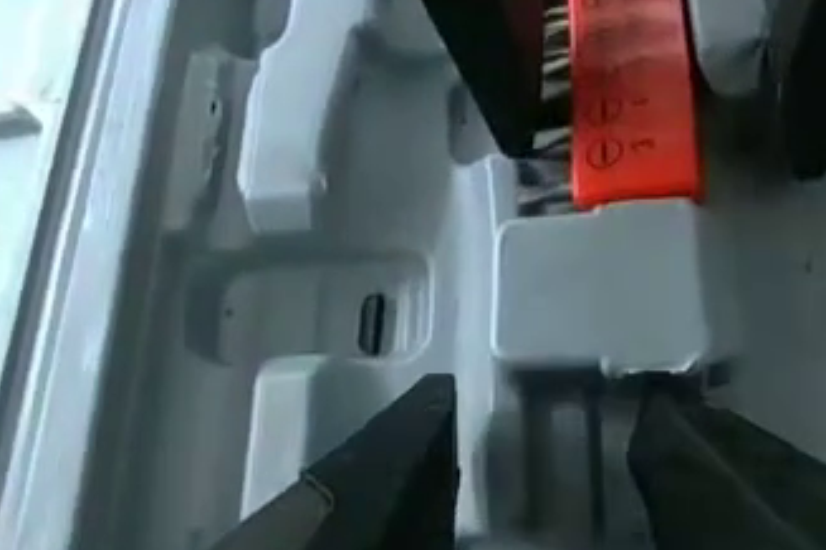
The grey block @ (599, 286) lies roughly 21 millimetres from the fingertips.
